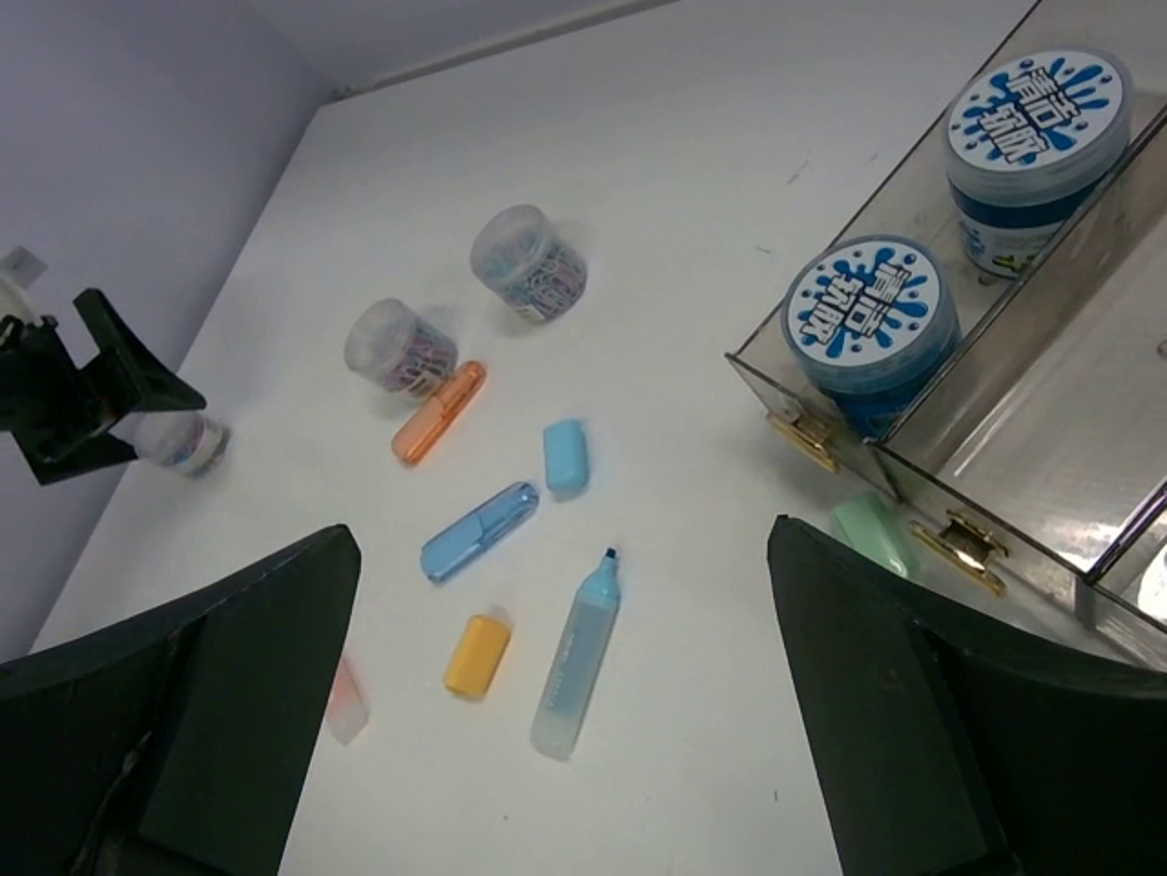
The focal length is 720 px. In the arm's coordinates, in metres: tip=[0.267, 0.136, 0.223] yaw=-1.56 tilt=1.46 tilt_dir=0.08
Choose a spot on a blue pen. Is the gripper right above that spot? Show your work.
Blue pen: at (557, 725)
Going straight down, the gripper lands at: (834, 713)
Offset right in the picture ≈ -0.132 m
Offset up in the picture ≈ 0.009 m
Picture right, in the arm's axes = (cos(yaw), sin(yaw)) = (cos(-1.56), sin(-1.56)) = (0.011, -1.000)
Picture up, in the arm's axes = (-sin(yaw), cos(yaw)) = (1.000, 0.011)
Move = offset right × picture right + offset up × picture up = -0.132 × (0.011, -1.000) + 0.009 × (1.000, 0.011) = (0.008, 0.132) m
New position = tip + move = (0.267, 0.136) + (0.008, 0.132) = (0.275, 0.268) m
Length of the move = √(0.008² + 0.132²) = 0.132 m
Lined up (within 0.02 m)? 0.132 ≥ 0.02, so no
